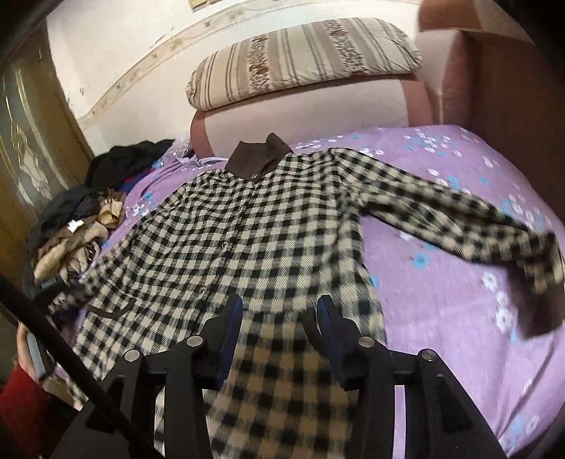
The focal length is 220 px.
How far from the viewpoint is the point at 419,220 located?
23.5 centimetres

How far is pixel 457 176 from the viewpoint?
280 mm

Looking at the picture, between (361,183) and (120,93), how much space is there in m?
1.270

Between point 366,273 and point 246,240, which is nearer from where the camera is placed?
point 366,273

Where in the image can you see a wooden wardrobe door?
[32,148]

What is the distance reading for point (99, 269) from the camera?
0.344 m

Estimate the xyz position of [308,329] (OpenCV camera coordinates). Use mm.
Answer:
(27, 79, 186)

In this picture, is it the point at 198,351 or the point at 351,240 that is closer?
the point at 198,351

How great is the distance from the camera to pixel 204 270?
0.959 ft

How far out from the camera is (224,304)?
0.239 metres

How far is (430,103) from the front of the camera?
1.452 ft

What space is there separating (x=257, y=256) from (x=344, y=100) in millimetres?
509

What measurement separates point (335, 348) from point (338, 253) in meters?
0.150

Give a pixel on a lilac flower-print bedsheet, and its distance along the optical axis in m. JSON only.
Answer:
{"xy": [441, 282], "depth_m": 0.180}

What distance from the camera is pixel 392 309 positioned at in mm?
185

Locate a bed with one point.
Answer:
(459,318)

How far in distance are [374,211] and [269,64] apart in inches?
21.03

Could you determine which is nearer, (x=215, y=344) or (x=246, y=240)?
(x=215, y=344)

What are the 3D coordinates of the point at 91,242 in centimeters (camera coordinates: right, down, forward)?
(-53.5, -0.3, 45.0)

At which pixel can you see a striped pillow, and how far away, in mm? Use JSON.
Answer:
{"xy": [304, 60], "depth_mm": 443}

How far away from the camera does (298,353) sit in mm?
175
